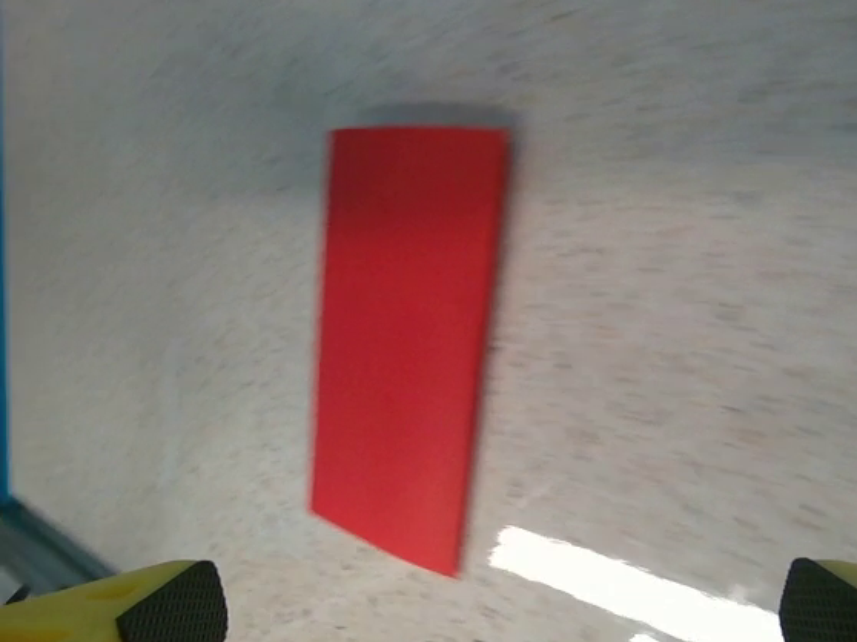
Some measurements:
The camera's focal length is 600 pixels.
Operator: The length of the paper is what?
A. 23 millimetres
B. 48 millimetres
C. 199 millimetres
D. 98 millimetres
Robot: C.
